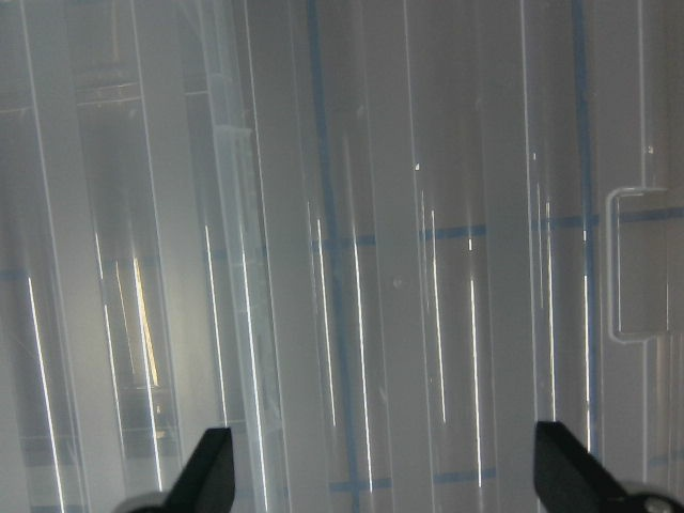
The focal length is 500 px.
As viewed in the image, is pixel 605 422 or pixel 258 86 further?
pixel 605 422

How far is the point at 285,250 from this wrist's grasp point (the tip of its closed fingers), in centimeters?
31.8

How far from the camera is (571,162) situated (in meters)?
0.455

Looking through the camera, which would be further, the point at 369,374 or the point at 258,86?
the point at 369,374

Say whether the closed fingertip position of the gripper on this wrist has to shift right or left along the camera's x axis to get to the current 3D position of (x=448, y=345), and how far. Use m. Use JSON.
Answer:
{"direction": "right", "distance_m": 0.088}

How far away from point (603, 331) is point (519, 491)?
0.582 feet

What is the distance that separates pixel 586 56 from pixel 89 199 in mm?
470

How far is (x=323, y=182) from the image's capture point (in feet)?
1.501

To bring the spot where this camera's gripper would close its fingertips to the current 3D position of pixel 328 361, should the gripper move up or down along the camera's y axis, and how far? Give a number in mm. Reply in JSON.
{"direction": "down", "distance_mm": 43}

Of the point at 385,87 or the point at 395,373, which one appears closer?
the point at 385,87

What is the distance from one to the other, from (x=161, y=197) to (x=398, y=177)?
0.717 feet

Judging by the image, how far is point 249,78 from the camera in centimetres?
44.7

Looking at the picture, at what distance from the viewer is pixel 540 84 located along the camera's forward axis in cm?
44.7

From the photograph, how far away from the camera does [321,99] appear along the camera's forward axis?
1.473ft

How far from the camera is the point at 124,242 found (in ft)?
1.522

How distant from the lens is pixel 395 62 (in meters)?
0.445

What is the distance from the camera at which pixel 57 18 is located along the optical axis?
1.444ft

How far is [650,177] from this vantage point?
0.456 meters

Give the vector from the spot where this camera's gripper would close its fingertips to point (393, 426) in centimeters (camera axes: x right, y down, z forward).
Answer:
(3.7, 10.8, 32.4)

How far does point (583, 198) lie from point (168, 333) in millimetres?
409

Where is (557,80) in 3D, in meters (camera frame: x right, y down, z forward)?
(0.192, -0.158, 0.447)

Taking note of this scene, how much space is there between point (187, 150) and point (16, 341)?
24.8 centimetres

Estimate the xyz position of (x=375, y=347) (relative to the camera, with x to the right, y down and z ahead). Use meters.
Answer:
(0.030, 0.087, 0.475)

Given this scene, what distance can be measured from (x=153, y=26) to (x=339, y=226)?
24.3cm

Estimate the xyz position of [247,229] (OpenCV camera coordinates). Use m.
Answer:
(-0.090, -0.025, 0.462)
